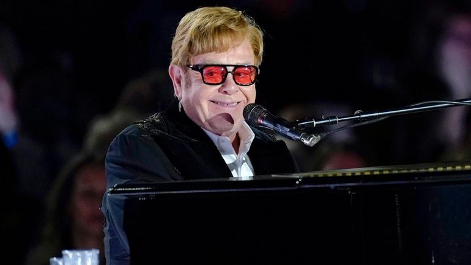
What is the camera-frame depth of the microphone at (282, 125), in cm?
1060.2
